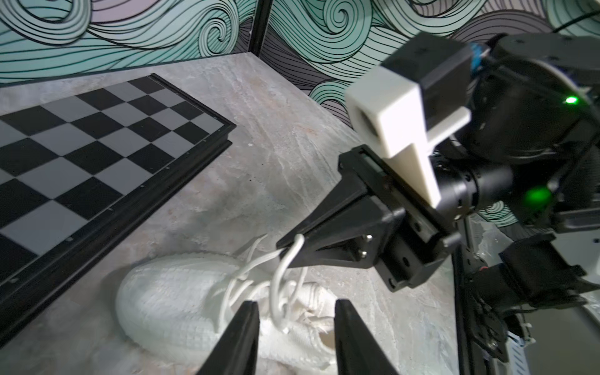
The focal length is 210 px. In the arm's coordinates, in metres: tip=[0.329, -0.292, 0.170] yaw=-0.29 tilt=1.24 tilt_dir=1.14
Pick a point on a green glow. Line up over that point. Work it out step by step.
Green glow: at (538, 196)
Spot straight below the gripper: (237, 358)
Error right in the picture: about 0.193 m
Error up in the picture: about 0.084 m
Picture right, in the arm's axes = (cos(yaw), sin(yaw)) = (cos(-0.29), sin(-0.29)) = (0.958, -0.286)
Picture up, in the arm's axes = (-sin(yaw), cos(yaw)) = (0.286, 0.958)
Move = error right * picture right + error up * picture up = 0.193 * (0.958, -0.286) + 0.084 * (0.286, 0.958) = (0.209, 0.025) m
New position = tip + move = (0.329, -0.292) + (0.209, 0.025) = (0.538, -0.267) m
Distance to move = sqrt(0.209^2 + 0.025^2) = 0.210 m
Lined up before the move (within 0.02 m)? 0.210 >= 0.02, so no
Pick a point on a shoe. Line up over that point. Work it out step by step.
Shoe: at (182, 294)
Spot straight below the gripper: (237, 358)
Error right in the picture: about -0.064 m
Error up in the picture: about 0.039 m
Picture right, in the arm's axes = (cos(yaw), sin(yaw)) = (cos(-0.29), sin(-0.29)) = (0.958, -0.286)
Picture up, in the arm's axes = (-sin(yaw), cos(yaw)) = (0.286, 0.958)
Move = error right * picture right + error up * picture up = -0.064 * (0.958, -0.286) + 0.039 * (0.286, 0.958) = (-0.050, 0.056) m
New position = tip + move = (0.329, -0.292) + (-0.050, 0.056) = (0.279, -0.236) m
Distance to move = sqrt((-0.050)^2 + 0.056^2) = 0.075 m
Lined up before the move (within 0.02 m)? 0.075 >= 0.02, so no
